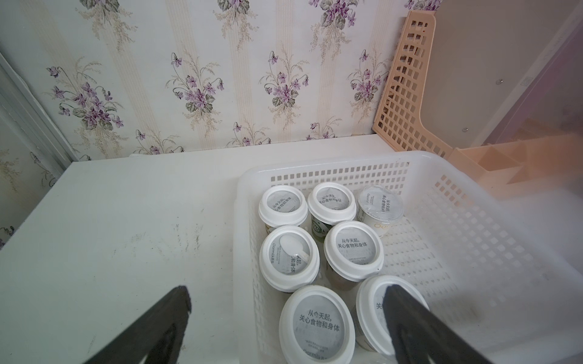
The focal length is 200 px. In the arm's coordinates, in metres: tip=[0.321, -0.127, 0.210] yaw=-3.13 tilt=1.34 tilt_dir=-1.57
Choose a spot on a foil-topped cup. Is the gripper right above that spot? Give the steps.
Foil-topped cup: pixel (380, 206)
Where the gripper would land: (281, 358)
Error right in the image ~ 0.152 m
Error up in the image ~ 0.178 m
Image right, in the arm's axes = (cos(yaw), sin(yaw)) = (cos(-3.13), sin(-3.13)) = (-1.000, -0.012)
Image up, in the arm's axes = (-sin(yaw), cos(yaw)) = (0.012, -1.000)
Move = error right * image right + error up * image up = 0.152 * (-1.000, -0.012) + 0.178 * (0.012, -1.000) = (-0.150, -0.180) m
Goal = tip + move = (0.321, -0.127) + (-0.150, -0.180) = (0.171, -0.307) m
Distance to move = sqrt((-0.150)**2 + (-0.180)**2) = 0.234 m
Lined up (within 0.02 m)? 0.234 >= 0.02, so no
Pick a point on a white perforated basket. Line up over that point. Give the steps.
White perforated basket: pixel (347, 163)
Where the gripper would land: (281, 358)
Error right in the image ~ 0.105 m
Error up in the image ~ 0.236 m
Image right, in the arm's axes = (cos(yaw), sin(yaw)) = (cos(-3.13), sin(-3.13)) = (-1.000, -0.012)
Image up, in the arm's axes = (-sin(yaw), cos(yaw)) = (0.012, -1.000)
Move = error right * image right + error up * image up = 0.105 * (-1.000, -0.012) + 0.236 * (0.012, -1.000) = (-0.102, -0.237) m
Goal = tip + move = (0.321, -0.127) + (-0.102, -0.237) = (0.219, -0.364) m
Distance to move = sqrt((-0.102)**2 + (-0.237)**2) = 0.258 m
Lined up to begin with (within 0.02 m)? 0.258 >= 0.02, so no
